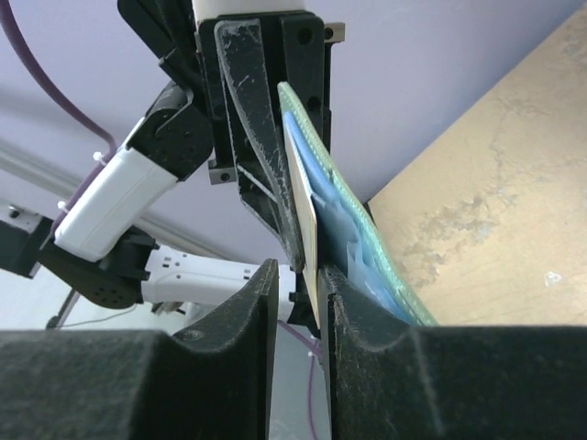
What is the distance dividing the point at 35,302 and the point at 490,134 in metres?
2.945

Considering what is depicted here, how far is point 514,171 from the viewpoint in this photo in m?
0.483

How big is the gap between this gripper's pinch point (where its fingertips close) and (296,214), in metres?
0.028

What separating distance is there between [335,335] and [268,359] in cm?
3.3

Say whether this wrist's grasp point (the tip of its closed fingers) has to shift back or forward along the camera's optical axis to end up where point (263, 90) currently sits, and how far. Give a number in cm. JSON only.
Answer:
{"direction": "forward", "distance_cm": 2.4}

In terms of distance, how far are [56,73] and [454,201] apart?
0.656 metres

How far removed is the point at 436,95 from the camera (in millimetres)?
633

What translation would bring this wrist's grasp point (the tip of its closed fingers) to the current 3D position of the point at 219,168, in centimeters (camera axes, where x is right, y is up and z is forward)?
(-4.9, 5.1, 7.6)

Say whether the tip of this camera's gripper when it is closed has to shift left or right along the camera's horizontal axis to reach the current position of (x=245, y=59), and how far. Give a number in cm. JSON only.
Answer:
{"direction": "left", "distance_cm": 2.5}

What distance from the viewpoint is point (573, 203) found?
0.402 m

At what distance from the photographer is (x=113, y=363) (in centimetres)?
3.2

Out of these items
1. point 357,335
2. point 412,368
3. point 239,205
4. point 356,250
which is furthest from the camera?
point 239,205

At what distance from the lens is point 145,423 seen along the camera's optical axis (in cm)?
3.1

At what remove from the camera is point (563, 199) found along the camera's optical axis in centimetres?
41.3

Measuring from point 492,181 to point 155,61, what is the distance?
0.541m

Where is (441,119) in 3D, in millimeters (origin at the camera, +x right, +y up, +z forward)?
(263, 195, 663)

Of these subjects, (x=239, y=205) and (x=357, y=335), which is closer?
(x=357, y=335)

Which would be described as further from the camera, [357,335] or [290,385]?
[290,385]

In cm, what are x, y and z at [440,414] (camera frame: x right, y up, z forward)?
(1.2, -1.6, 3.0)

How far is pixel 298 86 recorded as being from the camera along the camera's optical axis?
180mm

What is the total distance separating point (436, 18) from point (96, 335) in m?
0.661

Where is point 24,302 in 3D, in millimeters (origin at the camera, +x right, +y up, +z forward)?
(-1885, -534, 2433)

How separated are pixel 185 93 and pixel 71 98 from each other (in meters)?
0.441

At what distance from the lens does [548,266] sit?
39.3 cm

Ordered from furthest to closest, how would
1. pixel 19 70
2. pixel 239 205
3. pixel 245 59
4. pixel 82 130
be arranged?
pixel 239 205
pixel 82 130
pixel 19 70
pixel 245 59

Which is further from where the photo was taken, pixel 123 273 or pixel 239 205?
pixel 239 205

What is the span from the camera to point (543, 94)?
1.648 ft
